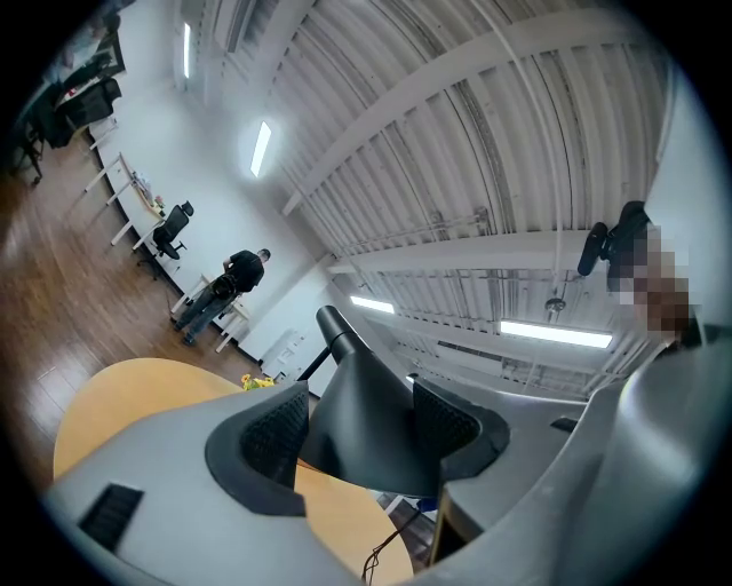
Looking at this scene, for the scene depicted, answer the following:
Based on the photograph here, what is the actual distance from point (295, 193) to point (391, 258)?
1.98 meters

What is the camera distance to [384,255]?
2678 millimetres

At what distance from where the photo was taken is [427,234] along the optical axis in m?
2.10

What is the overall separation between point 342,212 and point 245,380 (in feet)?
9.17

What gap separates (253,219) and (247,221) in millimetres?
126

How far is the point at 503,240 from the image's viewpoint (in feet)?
4.55

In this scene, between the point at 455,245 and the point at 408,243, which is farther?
the point at 408,243

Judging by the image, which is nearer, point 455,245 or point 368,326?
point 455,245

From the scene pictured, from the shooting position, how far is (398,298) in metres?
3.68

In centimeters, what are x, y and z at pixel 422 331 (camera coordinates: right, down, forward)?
(120.5, 86.7, 355.0)

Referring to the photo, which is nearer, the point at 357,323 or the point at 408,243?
the point at 408,243

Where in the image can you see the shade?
[368,414]

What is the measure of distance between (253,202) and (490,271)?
4304mm

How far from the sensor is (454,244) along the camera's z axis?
182.9 cm

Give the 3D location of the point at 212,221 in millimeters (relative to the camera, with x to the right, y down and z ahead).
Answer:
(-2943, -1330, 2507)

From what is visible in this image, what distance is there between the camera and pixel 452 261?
5.703 ft

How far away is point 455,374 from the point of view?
3749mm

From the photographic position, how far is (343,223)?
298.2cm
